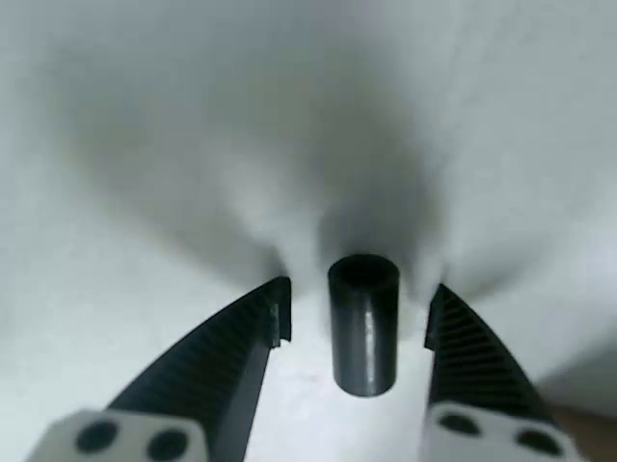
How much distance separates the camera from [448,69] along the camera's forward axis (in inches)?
3.67

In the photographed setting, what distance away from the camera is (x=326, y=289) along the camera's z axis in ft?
0.40

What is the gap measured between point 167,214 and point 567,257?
0.342 feet

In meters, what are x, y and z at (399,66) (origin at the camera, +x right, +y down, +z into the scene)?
(0.018, -0.035, 0.093)

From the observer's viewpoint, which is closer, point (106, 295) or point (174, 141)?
point (174, 141)

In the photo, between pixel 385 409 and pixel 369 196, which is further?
pixel 385 409

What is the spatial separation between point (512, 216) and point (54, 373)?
0.462 ft

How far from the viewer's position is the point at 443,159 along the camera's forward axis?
10.2 cm

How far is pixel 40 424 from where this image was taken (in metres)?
0.14

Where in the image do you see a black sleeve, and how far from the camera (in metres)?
(365, 322), 0.108 metres

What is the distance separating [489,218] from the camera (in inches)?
4.32

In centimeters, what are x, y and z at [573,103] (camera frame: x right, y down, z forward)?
(5.7, -2.8, 9.7)

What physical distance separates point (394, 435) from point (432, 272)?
6.4cm

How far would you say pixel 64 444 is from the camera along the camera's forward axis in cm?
7.1

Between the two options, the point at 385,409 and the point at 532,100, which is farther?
the point at 385,409

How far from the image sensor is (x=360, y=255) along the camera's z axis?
0.12 metres

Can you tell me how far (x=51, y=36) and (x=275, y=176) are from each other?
5.5cm

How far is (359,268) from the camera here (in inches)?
4.37
